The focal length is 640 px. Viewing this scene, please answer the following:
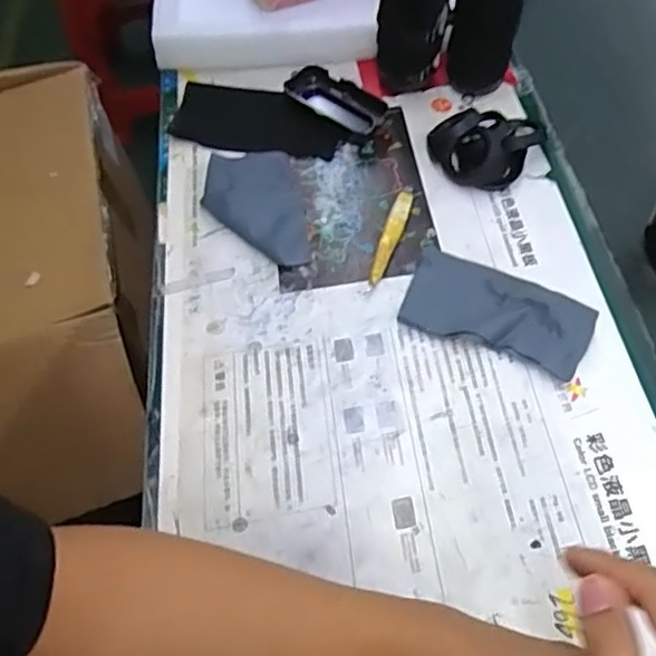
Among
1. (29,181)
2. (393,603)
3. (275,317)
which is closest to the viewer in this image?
(393,603)

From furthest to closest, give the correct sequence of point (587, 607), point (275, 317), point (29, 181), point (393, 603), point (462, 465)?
1. point (29, 181)
2. point (275, 317)
3. point (462, 465)
4. point (393, 603)
5. point (587, 607)

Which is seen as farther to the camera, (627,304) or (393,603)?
(627,304)

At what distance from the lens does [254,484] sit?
0.492 metres

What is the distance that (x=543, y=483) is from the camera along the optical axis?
46.8cm

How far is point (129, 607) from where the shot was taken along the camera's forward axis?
402mm

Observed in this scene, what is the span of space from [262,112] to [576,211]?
33.6cm

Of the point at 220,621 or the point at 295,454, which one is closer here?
the point at 220,621

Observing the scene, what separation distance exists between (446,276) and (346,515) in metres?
0.211

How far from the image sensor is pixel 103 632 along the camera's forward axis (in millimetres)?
398

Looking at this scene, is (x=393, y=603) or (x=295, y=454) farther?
(x=295, y=454)

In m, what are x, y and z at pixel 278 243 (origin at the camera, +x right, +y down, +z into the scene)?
(-0.043, -0.077, 0.587)

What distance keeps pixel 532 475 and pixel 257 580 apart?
202 millimetres

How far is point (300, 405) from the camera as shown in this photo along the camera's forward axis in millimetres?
517

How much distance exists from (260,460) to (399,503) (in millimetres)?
106

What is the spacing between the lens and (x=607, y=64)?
3.504 ft

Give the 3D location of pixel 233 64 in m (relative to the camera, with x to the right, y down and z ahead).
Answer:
(-0.103, -0.290, 0.696)

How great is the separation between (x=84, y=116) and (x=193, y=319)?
1.156 ft

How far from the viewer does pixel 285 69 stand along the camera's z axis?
0.696 m

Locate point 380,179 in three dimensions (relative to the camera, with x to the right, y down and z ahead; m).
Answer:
(0.052, -0.147, 0.622)

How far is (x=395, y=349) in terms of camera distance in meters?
0.531

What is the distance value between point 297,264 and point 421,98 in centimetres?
25.0

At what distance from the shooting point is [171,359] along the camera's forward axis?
21.36 inches
